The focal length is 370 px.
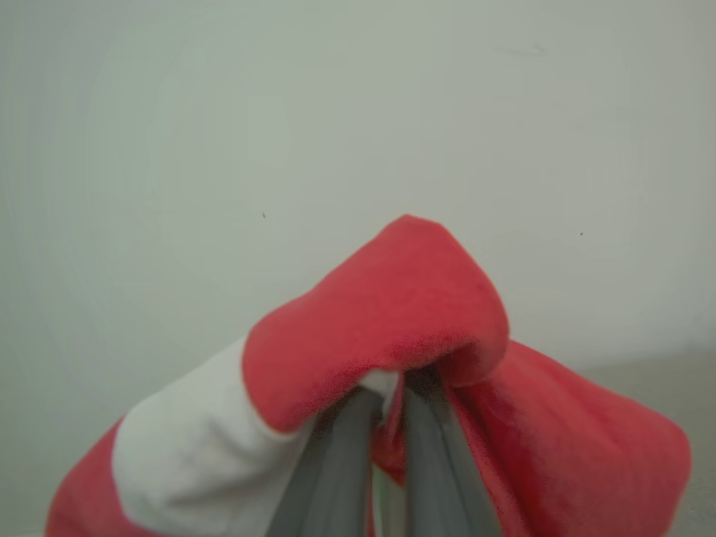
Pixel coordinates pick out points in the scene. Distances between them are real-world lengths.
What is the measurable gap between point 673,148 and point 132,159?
834mm

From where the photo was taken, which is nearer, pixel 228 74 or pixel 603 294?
pixel 228 74

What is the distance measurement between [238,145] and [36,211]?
286 mm

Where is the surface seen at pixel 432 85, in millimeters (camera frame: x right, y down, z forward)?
(106, -263, 534)

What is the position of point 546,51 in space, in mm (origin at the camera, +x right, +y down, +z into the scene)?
(275, -320, 529)

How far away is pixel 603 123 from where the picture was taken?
0.555 m

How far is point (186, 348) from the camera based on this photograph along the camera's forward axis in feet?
1.921

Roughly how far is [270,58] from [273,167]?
139mm

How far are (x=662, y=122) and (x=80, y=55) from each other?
0.850 meters

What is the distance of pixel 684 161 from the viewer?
1.879 ft

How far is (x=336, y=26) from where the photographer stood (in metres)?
0.512

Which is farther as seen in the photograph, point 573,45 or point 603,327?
point 603,327

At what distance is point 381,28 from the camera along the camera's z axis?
0.514 m

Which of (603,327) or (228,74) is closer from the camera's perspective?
(228,74)

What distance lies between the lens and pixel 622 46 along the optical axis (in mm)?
531

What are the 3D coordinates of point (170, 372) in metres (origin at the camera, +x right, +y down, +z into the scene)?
(-0.298, 0.165, 0.591)

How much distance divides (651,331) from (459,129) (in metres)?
0.535

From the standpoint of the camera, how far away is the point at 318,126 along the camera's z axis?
0.539m

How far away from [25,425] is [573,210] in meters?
0.946

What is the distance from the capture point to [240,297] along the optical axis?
0.579 meters

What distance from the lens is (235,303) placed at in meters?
0.579
